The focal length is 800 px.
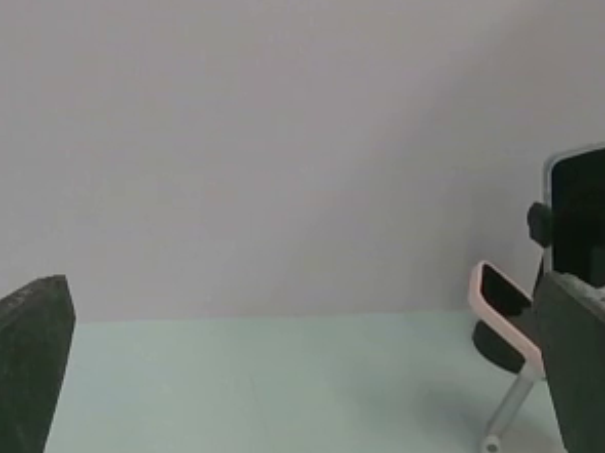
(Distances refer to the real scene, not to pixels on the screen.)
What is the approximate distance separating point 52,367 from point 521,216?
2.594 feet

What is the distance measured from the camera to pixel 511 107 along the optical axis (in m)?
0.82

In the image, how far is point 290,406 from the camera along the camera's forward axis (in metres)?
0.71

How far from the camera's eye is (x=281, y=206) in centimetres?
79.4

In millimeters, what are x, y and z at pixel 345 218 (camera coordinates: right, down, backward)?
(44, -9, -819)

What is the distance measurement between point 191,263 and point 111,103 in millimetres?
180

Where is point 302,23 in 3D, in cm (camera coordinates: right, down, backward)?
(0.0, -18.5, -72.1)

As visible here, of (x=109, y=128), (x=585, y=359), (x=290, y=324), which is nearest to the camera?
(x=585, y=359)

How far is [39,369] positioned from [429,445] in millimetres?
590

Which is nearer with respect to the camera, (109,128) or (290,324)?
(109,128)

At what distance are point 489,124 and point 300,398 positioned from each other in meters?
0.34

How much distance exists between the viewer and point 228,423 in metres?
0.68

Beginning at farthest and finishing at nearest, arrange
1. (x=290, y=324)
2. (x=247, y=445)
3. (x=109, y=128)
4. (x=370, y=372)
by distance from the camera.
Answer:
(x=290, y=324)
(x=370, y=372)
(x=109, y=128)
(x=247, y=445)

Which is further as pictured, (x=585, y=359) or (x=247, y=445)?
(x=247, y=445)

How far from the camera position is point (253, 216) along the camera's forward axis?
0.79 meters

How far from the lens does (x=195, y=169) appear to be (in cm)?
75.4

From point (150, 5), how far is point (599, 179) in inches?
16.89

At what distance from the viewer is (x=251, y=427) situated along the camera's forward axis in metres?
0.68

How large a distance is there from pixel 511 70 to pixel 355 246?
23.9cm

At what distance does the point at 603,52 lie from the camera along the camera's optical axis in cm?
81.7

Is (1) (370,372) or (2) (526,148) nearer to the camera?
(1) (370,372)

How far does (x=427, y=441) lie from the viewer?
2.254 ft

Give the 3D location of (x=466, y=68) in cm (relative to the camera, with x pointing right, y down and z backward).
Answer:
(16.2, -15.7, -78.4)
